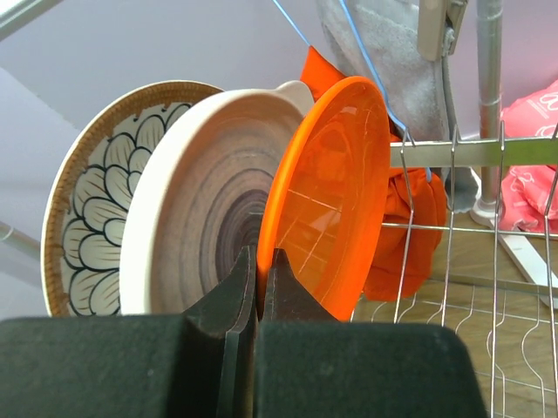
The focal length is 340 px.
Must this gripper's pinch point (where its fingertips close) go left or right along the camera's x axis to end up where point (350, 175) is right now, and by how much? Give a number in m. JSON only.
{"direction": "right", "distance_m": 0.050}

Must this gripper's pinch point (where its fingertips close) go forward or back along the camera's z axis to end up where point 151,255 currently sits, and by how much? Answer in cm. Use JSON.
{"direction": "back", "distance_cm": 2.5}

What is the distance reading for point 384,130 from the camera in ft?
0.674

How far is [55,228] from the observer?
144mm

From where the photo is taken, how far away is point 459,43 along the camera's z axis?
55.3 centimetres

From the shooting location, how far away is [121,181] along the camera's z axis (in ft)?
0.635

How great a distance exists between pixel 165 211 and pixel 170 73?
538 millimetres

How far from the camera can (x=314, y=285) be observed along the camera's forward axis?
215 mm

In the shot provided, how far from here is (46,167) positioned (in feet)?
1.942

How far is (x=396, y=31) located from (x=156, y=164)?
0.211m

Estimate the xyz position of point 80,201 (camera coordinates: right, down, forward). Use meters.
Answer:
(-0.098, -0.006, 0.165)

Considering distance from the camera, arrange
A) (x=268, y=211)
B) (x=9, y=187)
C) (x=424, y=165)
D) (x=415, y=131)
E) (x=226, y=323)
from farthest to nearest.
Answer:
(x=9, y=187), (x=415, y=131), (x=424, y=165), (x=268, y=211), (x=226, y=323)

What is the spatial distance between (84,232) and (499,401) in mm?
533

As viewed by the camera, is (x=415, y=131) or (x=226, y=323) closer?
(x=226, y=323)

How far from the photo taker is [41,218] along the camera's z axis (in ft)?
1.829

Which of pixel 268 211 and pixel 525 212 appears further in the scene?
pixel 525 212

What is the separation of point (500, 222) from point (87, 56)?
72.4 centimetres

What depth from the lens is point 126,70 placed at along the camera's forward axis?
583mm

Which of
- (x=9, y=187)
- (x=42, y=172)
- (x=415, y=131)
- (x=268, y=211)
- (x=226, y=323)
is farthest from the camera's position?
(x=42, y=172)

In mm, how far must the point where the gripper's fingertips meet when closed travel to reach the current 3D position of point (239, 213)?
53

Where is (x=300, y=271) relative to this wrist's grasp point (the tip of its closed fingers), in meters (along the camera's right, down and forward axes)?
(0.017, 0.015, 0.050)

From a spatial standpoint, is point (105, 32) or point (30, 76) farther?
point (30, 76)

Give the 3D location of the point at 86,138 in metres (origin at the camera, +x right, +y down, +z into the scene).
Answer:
(-0.089, -0.034, 0.154)

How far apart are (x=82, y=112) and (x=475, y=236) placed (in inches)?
29.55

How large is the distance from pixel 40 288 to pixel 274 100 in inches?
21.00

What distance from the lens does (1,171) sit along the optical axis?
519 mm

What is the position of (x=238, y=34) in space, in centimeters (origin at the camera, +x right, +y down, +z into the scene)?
(-6.8, -28.3, 53.6)
